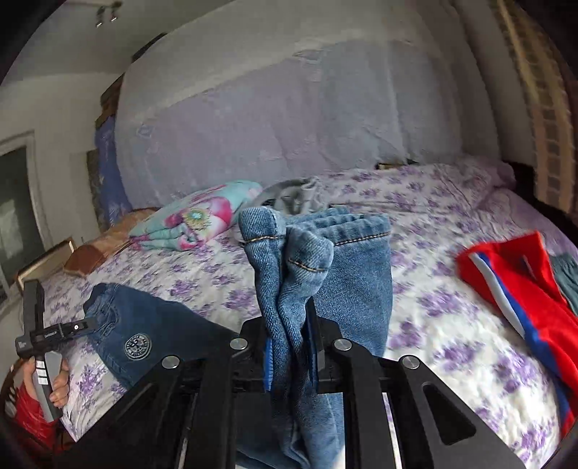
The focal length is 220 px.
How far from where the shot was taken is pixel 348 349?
0.239 feet

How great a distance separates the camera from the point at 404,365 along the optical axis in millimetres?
61

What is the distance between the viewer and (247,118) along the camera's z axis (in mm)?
813

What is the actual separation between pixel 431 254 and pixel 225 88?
3.242ft

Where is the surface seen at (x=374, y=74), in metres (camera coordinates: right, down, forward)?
(0.299, -0.608, 0.573)

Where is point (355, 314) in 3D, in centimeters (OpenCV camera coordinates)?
(4.1, 4.3, 13.2)

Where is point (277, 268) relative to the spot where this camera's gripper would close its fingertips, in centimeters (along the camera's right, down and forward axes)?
(-0.7, -2.7, -3.2)

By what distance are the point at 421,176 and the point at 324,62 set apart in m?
0.559

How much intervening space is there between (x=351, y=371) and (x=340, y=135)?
80.3 centimetres

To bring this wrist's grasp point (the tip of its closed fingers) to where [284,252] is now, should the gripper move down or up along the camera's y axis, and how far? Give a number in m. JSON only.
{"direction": "up", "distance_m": 0.034}

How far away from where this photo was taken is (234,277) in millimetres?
440

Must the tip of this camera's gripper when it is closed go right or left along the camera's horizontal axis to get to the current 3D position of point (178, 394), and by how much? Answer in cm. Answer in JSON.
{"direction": "left", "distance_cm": 3.7}

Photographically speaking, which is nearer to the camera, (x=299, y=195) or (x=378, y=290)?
(x=378, y=290)

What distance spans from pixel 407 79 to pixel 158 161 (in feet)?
3.961

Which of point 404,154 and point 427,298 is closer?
point 427,298

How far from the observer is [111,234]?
0.751 m

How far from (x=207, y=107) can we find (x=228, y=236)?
0.640 m

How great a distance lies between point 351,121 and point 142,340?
33.05 inches

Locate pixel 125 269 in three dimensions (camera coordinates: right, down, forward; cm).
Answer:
(-51.2, 7.3, 55.1)

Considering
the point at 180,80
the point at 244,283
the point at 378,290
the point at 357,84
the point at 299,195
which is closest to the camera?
the point at 378,290

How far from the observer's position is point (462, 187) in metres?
0.539

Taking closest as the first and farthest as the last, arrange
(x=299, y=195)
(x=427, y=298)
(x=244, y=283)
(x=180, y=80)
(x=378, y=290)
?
(x=378, y=290) → (x=427, y=298) → (x=244, y=283) → (x=299, y=195) → (x=180, y=80)

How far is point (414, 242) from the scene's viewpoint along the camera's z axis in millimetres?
421

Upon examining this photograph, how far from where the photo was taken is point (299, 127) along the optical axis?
77.0 centimetres

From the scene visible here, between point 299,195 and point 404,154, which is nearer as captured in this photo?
point 299,195

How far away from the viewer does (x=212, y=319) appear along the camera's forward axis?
1.066 ft

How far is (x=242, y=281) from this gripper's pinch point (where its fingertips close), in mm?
307
